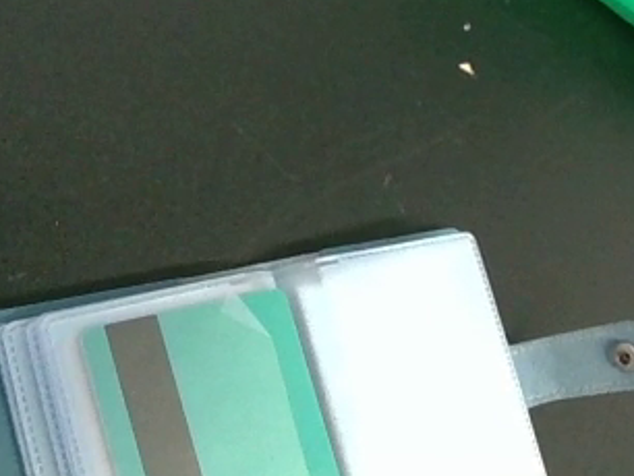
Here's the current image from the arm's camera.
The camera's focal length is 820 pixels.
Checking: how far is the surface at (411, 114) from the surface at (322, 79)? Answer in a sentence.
The real-world distance between the surface at (411, 114) and the surface at (322, 79) is approximately 3.5 cm.
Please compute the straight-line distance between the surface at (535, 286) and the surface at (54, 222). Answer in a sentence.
The real-world distance between the surface at (535, 286) and the surface at (54, 222) is approximately 16.4 cm.
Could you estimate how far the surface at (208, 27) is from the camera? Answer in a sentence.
The surface at (208, 27) is at a depth of 23.2 cm.
